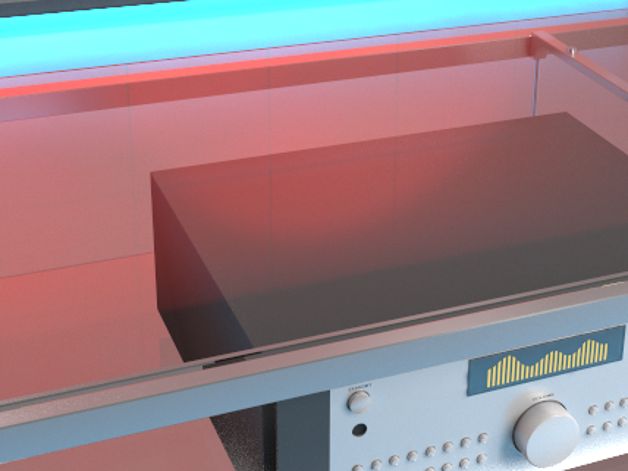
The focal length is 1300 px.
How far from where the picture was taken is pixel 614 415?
1.03 metres

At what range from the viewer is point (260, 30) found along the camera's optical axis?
3.55 m

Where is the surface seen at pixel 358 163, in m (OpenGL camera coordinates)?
(0.04, 0.06, -1.08)

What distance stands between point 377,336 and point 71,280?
8.4 inches

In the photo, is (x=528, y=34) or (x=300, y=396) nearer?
(x=300, y=396)

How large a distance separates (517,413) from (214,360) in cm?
28

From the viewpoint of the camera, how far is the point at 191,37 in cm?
350

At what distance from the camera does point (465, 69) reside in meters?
1.28

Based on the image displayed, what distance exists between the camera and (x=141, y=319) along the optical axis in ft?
2.84

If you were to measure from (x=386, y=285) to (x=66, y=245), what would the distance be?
0.77 ft

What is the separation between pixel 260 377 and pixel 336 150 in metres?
0.32

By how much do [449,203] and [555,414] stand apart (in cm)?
18

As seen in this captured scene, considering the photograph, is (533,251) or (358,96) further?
(358,96)

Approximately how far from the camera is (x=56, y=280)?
0.91 metres

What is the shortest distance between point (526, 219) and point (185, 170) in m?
0.28

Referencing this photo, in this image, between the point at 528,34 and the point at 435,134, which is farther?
the point at 528,34

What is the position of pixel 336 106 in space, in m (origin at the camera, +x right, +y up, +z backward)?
(0.02, 0.12, -1.20)

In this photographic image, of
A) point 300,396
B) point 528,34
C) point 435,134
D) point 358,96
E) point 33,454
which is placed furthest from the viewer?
point 528,34

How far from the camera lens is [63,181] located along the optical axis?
1054 mm

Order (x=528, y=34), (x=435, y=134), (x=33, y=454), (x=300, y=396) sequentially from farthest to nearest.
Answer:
1. (x=528, y=34)
2. (x=435, y=134)
3. (x=300, y=396)
4. (x=33, y=454)

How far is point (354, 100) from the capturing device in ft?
3.97

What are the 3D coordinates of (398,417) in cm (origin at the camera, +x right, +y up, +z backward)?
(6, -13, -95)

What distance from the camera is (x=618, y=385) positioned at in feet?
3.32
